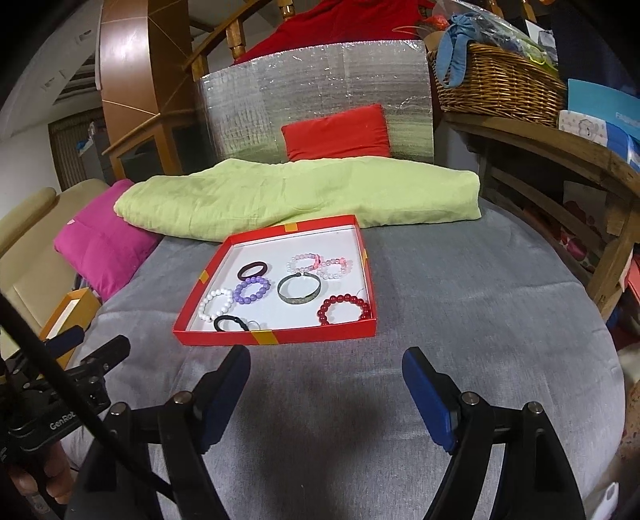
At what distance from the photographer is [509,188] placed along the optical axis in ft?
2.56

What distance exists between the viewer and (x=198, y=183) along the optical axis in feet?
1.91

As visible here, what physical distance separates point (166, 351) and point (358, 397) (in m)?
0.27

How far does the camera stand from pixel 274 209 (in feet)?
1.58

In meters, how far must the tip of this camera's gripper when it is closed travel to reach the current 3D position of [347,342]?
0.15

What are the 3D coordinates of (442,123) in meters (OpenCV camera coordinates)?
(0.498, -0.672, 0.791)

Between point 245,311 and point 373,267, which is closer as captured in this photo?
point 245,311

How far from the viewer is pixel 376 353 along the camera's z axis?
0.25m

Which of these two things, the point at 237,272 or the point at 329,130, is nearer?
the point at 237,272

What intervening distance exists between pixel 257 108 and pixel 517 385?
1173 millimetres

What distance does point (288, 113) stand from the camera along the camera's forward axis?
84.0cm

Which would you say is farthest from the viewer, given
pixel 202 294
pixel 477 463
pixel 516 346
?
pixel 202 294

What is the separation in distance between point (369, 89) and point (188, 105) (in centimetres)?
80.9

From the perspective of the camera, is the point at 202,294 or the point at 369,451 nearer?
the point at 369,451

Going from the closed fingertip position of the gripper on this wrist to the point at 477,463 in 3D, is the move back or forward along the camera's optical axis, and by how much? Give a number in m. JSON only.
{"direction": "back", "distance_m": 0.086}

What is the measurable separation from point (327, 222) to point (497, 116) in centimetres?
55.6

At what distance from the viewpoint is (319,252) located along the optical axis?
0.42 m

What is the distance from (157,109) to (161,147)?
0.18 metres

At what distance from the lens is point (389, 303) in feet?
1.01

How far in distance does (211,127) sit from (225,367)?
1.18 m

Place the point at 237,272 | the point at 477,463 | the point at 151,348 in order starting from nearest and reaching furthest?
the point at 477,463 → the point at 151,348 → the point at 237,272

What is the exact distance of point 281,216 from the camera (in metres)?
0.48

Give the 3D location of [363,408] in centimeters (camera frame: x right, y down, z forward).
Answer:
(3.7, 11.8, 20.6)

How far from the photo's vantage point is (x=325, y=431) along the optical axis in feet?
0.64

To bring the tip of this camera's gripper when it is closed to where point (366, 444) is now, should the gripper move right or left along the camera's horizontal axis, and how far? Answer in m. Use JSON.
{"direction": "right", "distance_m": 0.036}

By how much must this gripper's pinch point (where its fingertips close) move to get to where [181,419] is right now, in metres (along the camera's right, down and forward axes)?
(-0.047, 0.007, -0.070)

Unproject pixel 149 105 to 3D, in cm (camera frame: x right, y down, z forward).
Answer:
(-73.0, -73.4, 61.8)
